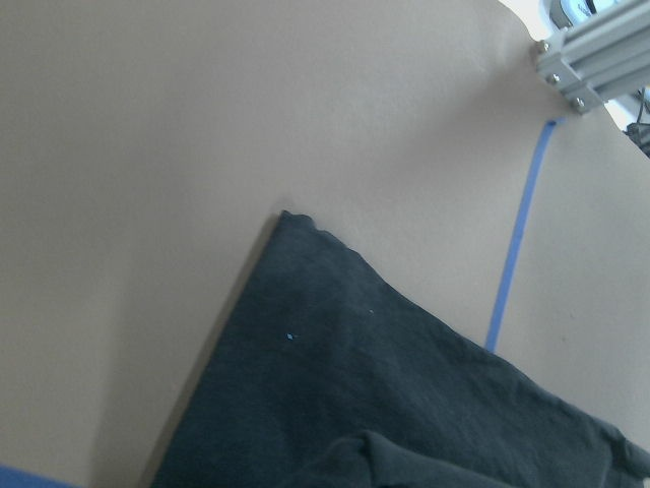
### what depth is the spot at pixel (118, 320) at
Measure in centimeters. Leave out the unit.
21.9

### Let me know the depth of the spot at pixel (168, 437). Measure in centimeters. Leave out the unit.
22.3

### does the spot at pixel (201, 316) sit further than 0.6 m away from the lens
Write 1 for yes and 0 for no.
0

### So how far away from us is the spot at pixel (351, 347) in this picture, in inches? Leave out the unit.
10.5

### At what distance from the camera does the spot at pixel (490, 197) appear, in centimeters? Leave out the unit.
34.6

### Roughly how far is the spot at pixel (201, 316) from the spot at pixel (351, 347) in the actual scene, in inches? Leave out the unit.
3.4

